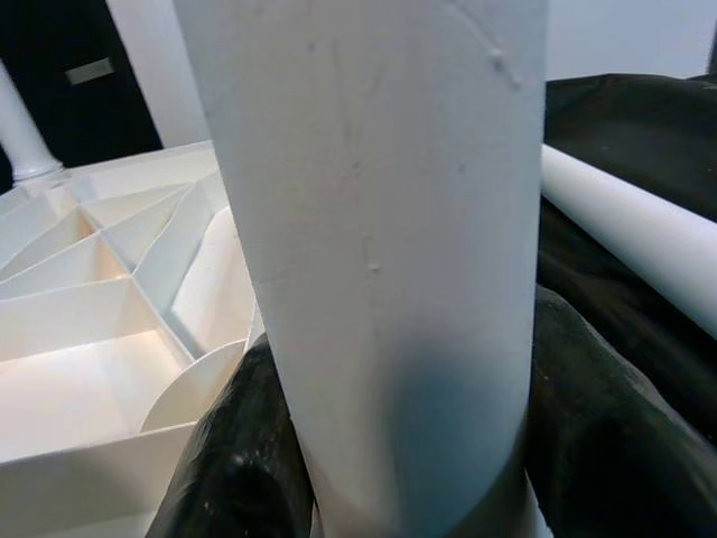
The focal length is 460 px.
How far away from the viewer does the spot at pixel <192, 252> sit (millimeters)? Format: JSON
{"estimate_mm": 302}
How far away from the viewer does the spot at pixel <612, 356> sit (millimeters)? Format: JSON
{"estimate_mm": 60}
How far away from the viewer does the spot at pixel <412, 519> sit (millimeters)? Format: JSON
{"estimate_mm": 61}
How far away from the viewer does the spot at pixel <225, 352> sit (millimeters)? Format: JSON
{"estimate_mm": 175}
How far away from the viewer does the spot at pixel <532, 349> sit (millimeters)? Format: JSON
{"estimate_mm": 64}
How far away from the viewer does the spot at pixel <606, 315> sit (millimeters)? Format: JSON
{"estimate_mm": 206}
